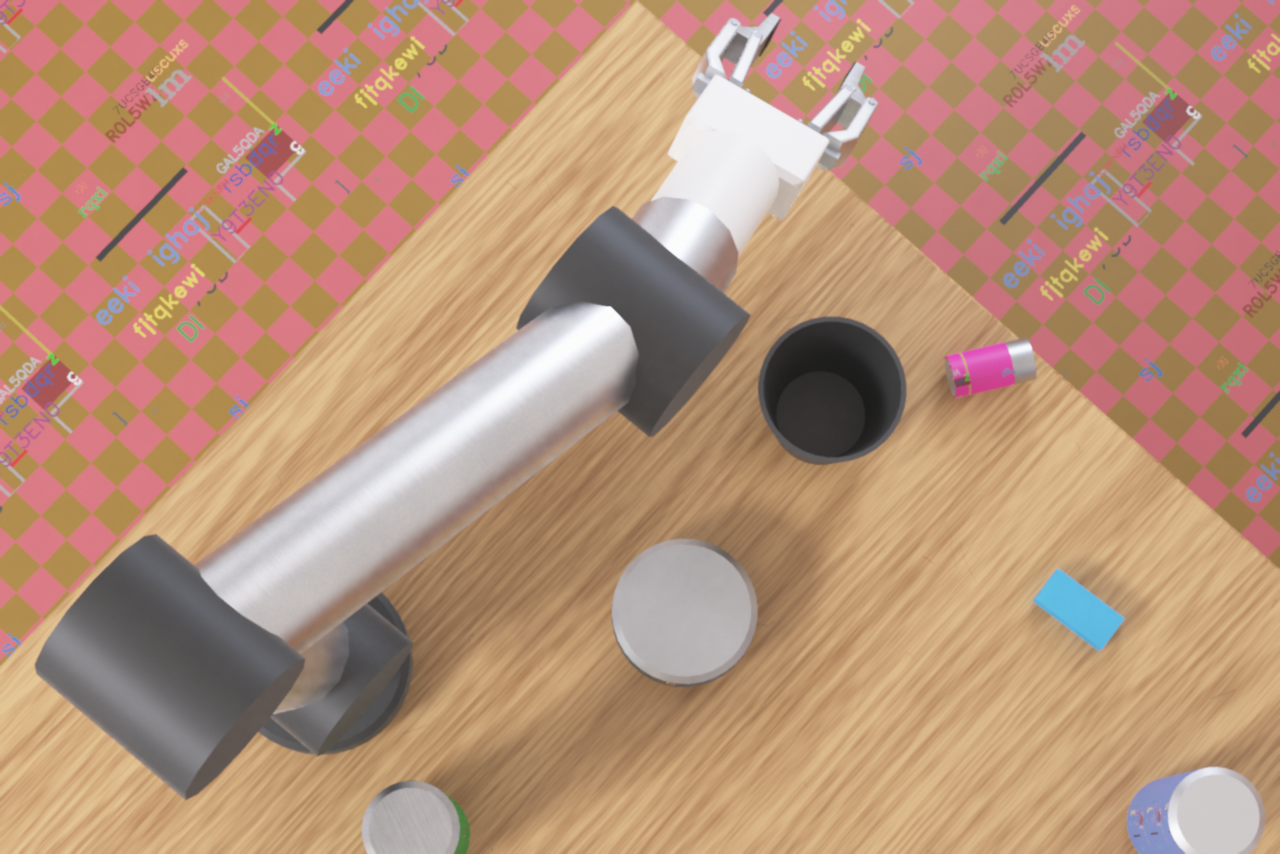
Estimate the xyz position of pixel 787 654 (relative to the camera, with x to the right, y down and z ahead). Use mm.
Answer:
(87, 135, 1724)

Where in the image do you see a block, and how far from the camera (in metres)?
(1078, 609), 1.718 metres

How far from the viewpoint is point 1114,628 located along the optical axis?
67.56 inches

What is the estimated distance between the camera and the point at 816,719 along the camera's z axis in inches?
67.62

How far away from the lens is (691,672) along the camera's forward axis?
168.6 centimetres

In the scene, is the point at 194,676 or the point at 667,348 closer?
the point at 194,676

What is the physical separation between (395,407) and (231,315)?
0.658 meters

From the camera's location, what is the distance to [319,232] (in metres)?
2.383

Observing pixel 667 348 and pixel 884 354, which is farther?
pixel 884 354

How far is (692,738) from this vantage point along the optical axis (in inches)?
67.51

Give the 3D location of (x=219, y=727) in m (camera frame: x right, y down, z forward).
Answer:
(-0.183, 0.131, 1.264)

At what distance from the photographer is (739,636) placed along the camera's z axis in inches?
66.53

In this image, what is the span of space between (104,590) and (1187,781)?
0.628 m

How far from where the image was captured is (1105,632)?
1.716 meters

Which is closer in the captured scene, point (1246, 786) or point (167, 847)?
point (1246, 786)

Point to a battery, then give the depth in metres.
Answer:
(990,367), 1.727 metres

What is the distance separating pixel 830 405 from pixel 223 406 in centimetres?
76.3

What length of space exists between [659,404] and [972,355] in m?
0.333

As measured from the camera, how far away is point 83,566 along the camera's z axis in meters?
2.336
